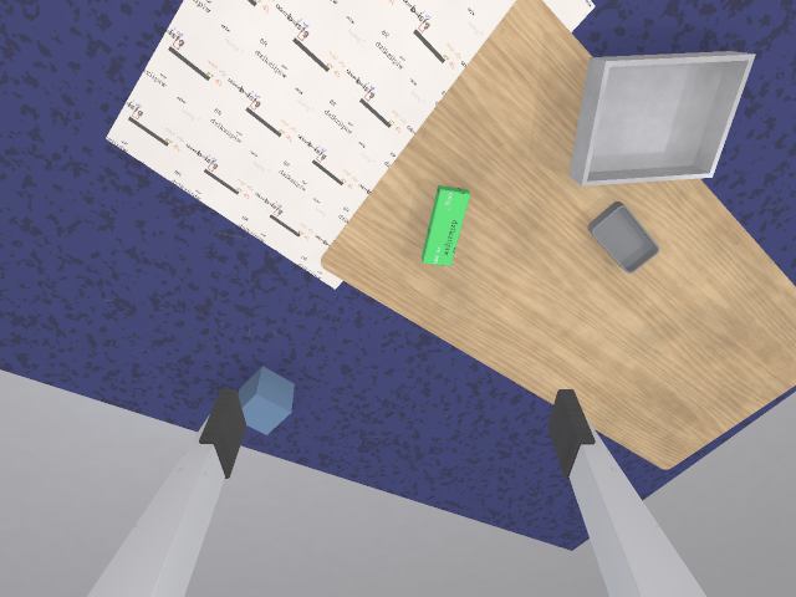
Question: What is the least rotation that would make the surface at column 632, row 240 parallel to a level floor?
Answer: 0 deg

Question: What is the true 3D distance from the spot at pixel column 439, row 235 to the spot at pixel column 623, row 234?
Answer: 6.9 inches

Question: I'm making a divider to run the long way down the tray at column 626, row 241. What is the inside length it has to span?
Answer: 2.6 inches

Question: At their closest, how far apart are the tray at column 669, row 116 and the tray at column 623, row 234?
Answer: 1.0 inches

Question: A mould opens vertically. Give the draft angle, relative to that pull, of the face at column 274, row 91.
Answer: 90 deg

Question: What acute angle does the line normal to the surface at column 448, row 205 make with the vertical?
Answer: 0 deg

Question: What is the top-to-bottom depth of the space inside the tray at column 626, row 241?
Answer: 0.3 inches

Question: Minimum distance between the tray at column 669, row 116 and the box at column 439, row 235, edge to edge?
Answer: 3.4 inches

